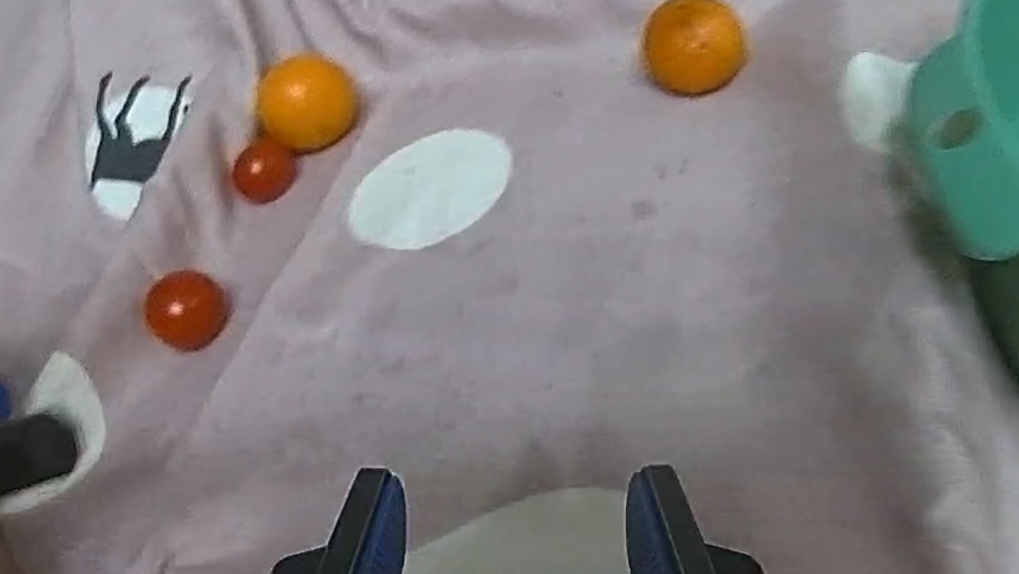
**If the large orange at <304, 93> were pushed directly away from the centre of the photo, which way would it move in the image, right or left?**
left

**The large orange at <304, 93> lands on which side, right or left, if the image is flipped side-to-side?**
right

